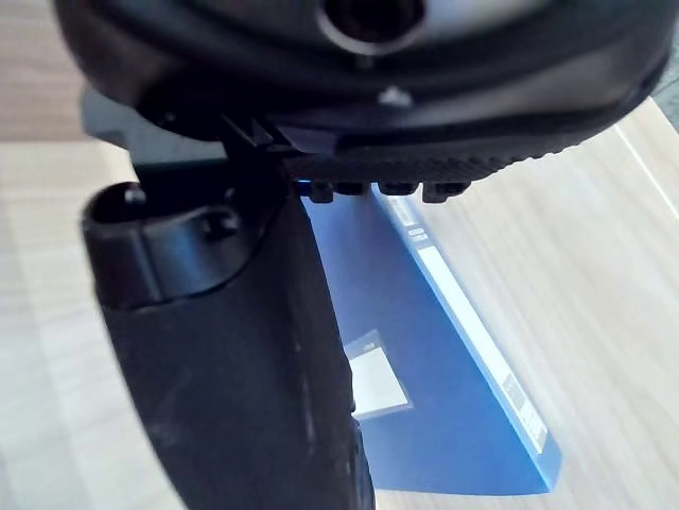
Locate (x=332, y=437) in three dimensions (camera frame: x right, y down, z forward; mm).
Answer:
(-3, 41, 74)

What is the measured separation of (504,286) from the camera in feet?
0.64

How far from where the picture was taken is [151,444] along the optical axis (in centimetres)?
6.4

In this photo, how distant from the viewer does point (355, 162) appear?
63mm

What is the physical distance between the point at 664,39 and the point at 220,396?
85 millimetres

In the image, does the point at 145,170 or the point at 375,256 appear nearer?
the point at 145,170

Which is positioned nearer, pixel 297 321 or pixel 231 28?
pixel 231 28

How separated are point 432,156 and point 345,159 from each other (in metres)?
0.02

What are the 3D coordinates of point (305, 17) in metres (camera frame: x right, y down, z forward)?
(-0.005, -0.030, 0.039)

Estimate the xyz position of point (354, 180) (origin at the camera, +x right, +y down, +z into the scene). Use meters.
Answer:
(0.002, -0.018, 0.073)

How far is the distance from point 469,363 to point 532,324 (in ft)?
0.27

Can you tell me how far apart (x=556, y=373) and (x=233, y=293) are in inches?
7.78

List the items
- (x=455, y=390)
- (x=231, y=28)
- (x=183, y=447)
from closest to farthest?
(x=231, y=28)
(x=183, y=447)
(x=455, y=390)

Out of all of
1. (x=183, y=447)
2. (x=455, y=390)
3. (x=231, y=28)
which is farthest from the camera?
(x=455, y=390)

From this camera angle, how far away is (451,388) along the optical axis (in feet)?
0.45

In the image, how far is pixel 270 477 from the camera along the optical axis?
63mm

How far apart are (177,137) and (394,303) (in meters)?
0.11

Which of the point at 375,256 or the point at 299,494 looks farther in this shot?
the point at 375,256

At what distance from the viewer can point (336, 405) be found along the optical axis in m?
0.08

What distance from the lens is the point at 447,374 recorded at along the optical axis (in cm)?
13.8

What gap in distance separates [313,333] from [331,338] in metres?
0.01

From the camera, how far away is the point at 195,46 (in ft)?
0.14

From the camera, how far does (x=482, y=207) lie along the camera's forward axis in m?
0.20
